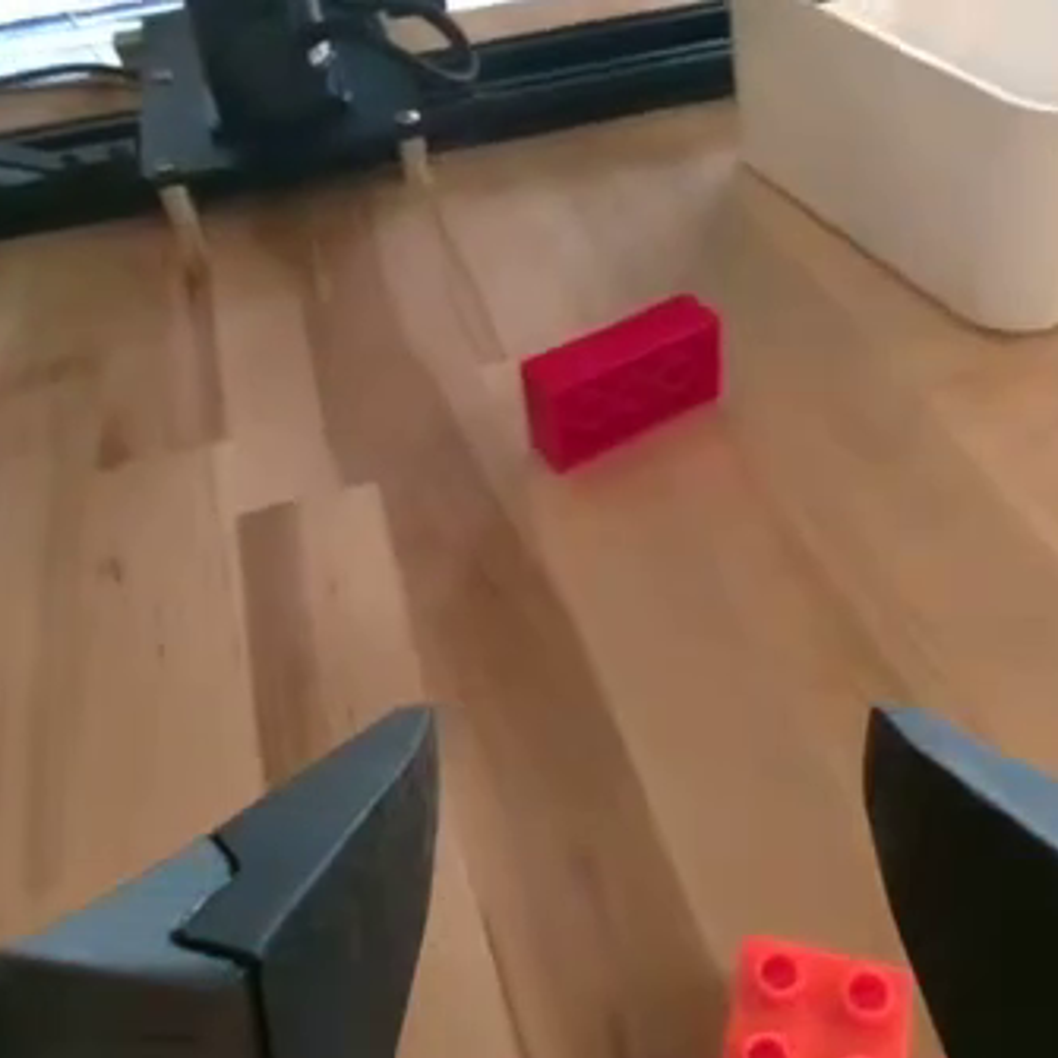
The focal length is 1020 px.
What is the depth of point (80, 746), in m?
0.261
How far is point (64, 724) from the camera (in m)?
0.266
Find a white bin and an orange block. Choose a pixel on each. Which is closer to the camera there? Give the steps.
White bin: pixel (1034, 143), depth ≈ 30.2 cm
Orange block: pixel (816, 1043), depth ≈ 18.1 cm
Comparison: 18.1 < 30.2
Answer: orange block
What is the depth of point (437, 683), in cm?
26.7
